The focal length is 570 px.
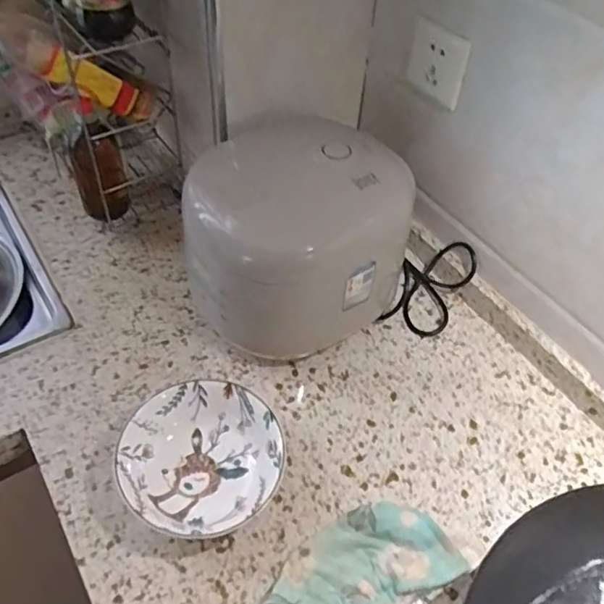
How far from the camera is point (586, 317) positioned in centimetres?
66.7

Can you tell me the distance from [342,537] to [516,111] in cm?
50.2

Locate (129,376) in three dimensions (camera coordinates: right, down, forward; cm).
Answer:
(-21.3, 9.2, 70.7)

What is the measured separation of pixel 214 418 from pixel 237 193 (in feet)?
0.875

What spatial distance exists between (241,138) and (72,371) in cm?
35.6

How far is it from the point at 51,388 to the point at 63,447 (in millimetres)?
82

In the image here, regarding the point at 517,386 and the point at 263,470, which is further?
the point at 517,386

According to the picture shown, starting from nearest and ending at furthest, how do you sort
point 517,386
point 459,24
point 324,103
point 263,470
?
point 263,470
point 459,24
point 517,386
point 324,103

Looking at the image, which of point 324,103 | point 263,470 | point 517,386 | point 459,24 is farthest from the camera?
point 324,103

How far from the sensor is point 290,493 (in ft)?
2.052

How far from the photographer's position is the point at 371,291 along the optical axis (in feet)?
2.276

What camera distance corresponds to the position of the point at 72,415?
0.668 metres

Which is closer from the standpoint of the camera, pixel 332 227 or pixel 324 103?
pixel 332 227

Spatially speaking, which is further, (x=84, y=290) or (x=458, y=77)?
(x=84, y=290)

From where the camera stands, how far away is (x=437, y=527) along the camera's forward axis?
595 millimetres

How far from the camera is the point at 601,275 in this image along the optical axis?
623 mm

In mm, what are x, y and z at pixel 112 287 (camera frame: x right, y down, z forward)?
(-264, -21, 796)

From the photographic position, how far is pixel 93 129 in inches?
28.87

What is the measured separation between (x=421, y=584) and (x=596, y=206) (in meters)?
0.420

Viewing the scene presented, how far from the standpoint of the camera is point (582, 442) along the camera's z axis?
68.6 cm

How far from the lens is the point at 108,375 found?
0.707 m

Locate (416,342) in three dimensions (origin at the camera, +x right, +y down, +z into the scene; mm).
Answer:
(154, 55, 765)

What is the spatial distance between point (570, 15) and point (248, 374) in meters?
0.525
